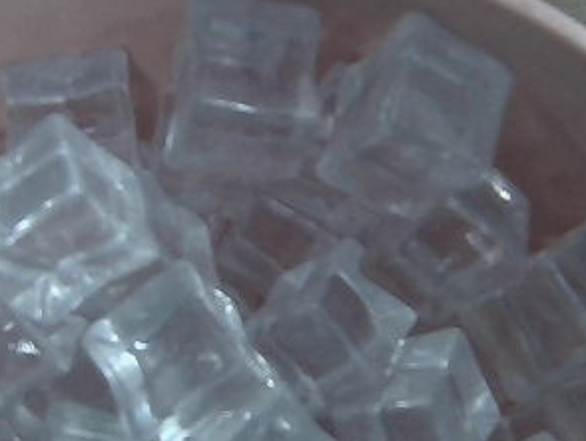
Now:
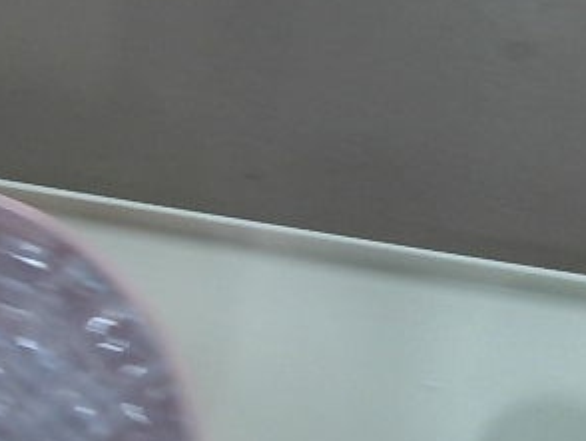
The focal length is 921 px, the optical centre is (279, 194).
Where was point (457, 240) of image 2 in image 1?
out of view
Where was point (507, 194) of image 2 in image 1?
out of view
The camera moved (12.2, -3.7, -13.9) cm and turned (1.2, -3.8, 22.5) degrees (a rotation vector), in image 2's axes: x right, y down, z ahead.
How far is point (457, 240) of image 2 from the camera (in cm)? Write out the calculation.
Match in image 1: out of view, so can't triangulate
Estimated depth ≈ 35.2 cm
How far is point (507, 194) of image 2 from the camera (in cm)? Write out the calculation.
Match in image 1: out of view, so can't triangulate
Estimated depth ≈ 35.2 cm
